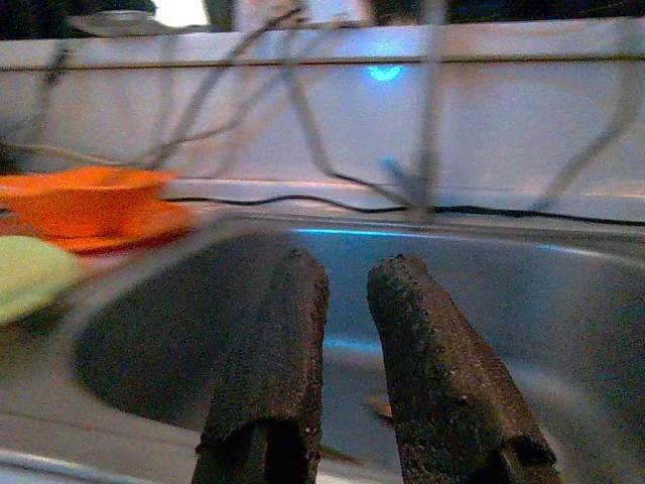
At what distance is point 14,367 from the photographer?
8.30 inches

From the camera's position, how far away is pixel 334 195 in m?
0.575

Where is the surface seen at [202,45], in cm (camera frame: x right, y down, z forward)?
(-16.4, -26.0, 54.9)

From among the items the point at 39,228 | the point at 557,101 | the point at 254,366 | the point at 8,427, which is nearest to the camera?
the point at 254,366

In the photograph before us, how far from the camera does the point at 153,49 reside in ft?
1.868

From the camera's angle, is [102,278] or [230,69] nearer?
[102,278]

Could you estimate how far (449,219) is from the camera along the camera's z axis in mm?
529

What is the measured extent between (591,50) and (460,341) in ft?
1.745

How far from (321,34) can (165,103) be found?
0.252 metres

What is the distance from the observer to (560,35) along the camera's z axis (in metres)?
0.458

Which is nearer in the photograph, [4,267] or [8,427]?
[8,427]

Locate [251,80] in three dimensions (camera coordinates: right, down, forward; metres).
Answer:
(-0.097, -0.214, 0.553)

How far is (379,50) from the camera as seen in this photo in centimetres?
50.7

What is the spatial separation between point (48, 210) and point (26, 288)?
0.139 meters

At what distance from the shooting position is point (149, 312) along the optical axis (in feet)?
1.141

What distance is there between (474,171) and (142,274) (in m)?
0.426

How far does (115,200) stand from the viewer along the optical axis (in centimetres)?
41.0

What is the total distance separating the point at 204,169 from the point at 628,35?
0.561 meters

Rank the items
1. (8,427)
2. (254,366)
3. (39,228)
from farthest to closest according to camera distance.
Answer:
(39,228) > (8,427) > (254,366)

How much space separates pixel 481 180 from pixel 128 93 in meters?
0.530

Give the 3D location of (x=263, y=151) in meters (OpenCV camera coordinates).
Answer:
(-0.086, -0.123, 0.590)

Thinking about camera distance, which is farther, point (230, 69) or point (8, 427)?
point (230, 69)

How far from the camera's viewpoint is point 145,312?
1.123 ft
